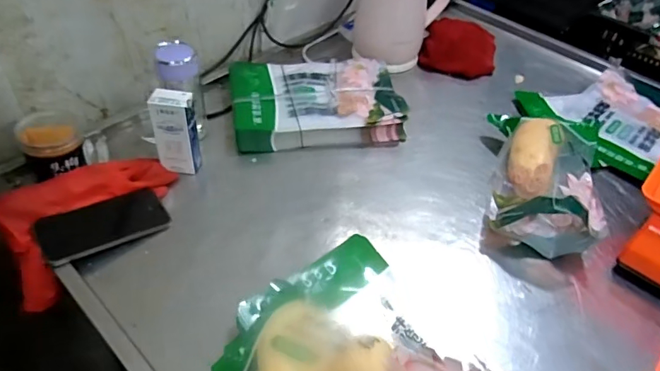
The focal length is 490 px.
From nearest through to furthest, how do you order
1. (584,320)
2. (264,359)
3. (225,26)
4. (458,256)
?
(264,359), (584,320), (458,256), (225,26)

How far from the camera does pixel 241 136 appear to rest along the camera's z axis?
801 millimetres

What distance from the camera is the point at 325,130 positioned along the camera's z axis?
820 millimetres

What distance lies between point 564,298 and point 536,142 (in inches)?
9.59

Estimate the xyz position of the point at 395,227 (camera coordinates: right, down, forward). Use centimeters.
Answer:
(9.8, 6.3, 72.1)

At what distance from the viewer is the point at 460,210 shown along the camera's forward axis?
2.461 ft

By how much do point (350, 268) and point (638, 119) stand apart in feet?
2.18

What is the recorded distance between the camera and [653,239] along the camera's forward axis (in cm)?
64.4

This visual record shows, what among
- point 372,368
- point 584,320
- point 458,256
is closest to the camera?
point 372,368

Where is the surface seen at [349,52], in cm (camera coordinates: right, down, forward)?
(4.1, -28.0, 101.1)

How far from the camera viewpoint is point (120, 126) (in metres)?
0.98

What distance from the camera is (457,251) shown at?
0.71 metres

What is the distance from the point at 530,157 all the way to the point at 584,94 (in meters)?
0.30

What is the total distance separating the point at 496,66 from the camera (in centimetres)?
101.7

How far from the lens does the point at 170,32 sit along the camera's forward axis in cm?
83.5

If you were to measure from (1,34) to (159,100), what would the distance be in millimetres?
221

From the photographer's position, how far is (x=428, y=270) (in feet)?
2.24

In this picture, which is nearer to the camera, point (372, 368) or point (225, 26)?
point (372, 368)

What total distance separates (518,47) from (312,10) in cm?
47.1

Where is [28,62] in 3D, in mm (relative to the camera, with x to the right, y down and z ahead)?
(-430, -177, 702)

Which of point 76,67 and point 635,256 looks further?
point 76,67

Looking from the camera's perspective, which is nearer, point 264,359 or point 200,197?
point 264,359

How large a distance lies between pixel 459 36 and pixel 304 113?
0.41 metres
